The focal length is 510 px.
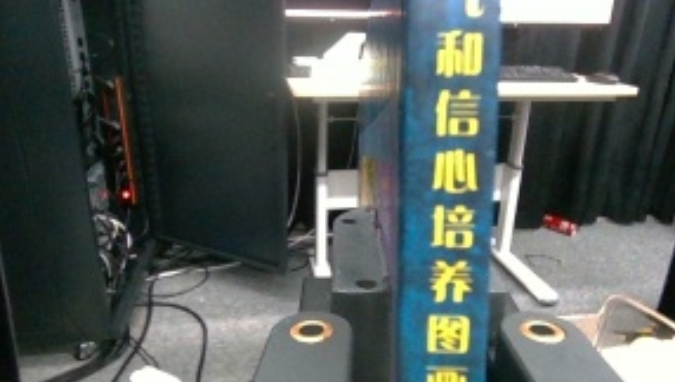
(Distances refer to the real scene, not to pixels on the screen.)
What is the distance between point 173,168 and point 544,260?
1479 millimetres

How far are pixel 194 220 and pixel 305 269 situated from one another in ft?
1.463

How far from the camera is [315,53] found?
1682 millimetres

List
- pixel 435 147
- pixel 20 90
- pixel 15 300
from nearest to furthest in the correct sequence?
pixel 435 147
pixel 20 90
pixel 15 300

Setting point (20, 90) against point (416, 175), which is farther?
point (20, 90)

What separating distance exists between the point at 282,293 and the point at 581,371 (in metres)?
1.772

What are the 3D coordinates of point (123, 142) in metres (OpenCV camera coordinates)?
(-0.714, -0.160, 1.735)

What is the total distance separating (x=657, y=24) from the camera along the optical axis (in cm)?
213.6

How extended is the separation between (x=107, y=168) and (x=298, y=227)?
723 mm

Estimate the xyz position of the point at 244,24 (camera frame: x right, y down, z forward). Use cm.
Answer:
(-26.1, -46.5, 147.1)

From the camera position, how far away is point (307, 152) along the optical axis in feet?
6.085

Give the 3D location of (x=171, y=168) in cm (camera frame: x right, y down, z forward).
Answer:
(-58.1, -7.6, 180.8)

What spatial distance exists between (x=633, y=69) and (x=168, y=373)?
2.139 metres

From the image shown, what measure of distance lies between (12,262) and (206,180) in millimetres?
623

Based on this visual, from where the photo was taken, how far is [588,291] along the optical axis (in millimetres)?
1830

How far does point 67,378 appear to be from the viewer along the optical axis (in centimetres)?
131.7

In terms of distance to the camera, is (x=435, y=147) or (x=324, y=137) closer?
(x=435, y=147)

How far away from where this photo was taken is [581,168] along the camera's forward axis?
2.294 m

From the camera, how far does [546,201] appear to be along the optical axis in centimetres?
231.4

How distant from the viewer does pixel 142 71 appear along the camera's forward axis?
1732 mm

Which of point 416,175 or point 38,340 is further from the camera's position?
point 38,340

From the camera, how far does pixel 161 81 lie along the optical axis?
5.589 ft

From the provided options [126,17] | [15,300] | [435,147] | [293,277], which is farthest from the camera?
[293,277]
